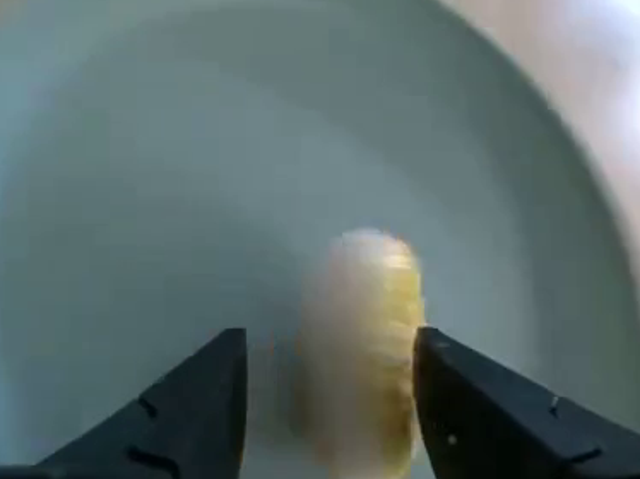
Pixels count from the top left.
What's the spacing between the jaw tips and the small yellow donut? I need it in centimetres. 0.7 centimeters
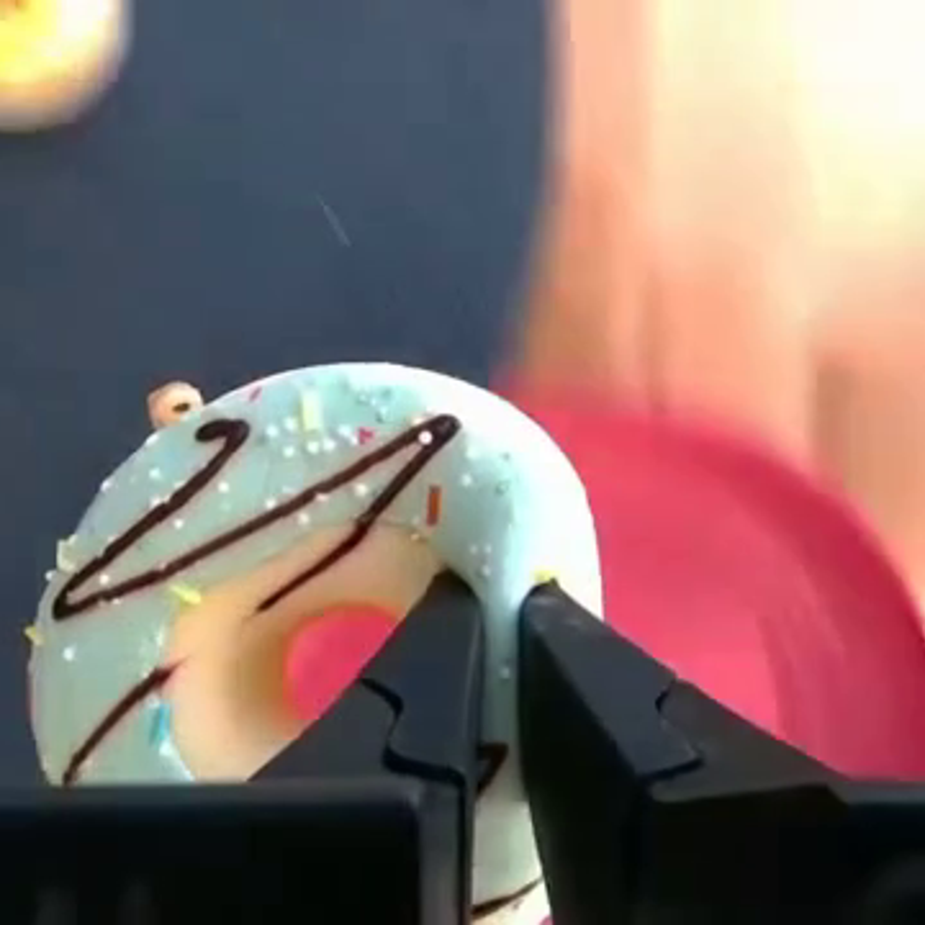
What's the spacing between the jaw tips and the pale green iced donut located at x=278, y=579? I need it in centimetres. 2.8 centimeters
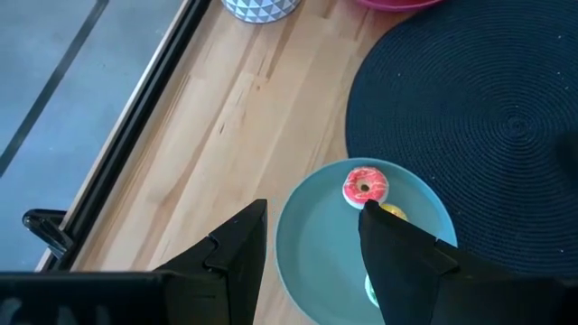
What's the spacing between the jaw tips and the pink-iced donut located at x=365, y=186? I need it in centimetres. 22.6 centimeters
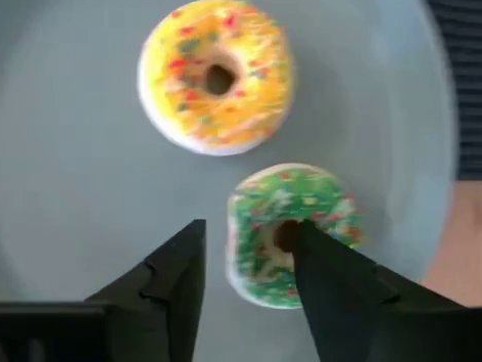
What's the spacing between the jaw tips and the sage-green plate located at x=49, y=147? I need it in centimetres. 8.6 centimeters
